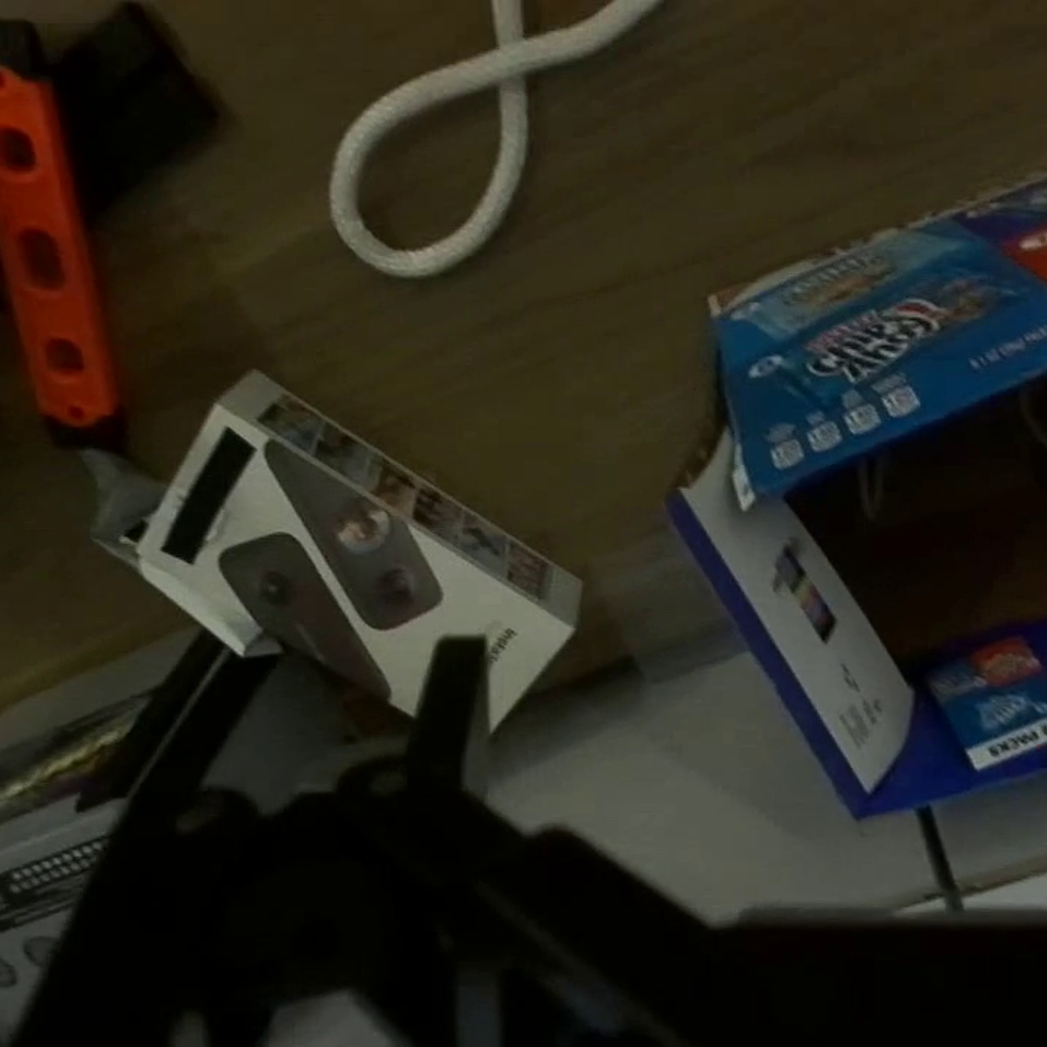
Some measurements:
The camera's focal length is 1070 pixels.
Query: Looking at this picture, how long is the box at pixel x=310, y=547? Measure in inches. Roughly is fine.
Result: 9 in.
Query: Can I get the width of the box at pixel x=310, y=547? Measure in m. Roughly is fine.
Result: 0.12 m.
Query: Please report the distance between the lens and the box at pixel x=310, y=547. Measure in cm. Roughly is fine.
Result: 60 cm.
